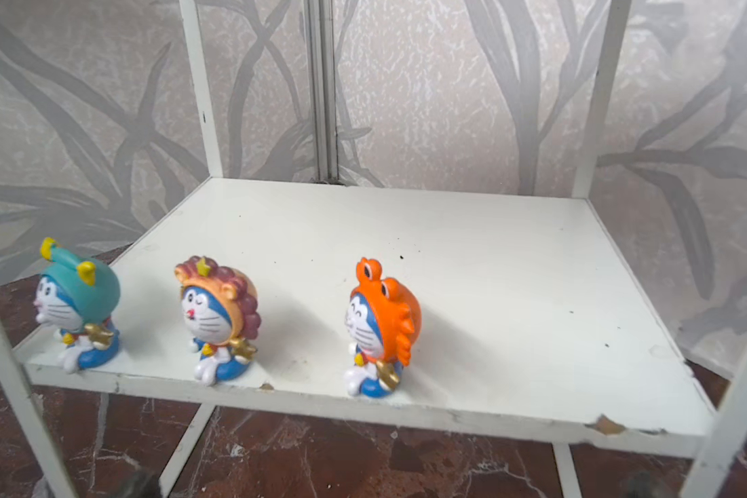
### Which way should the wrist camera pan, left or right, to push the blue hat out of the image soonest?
right

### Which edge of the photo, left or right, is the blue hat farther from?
right

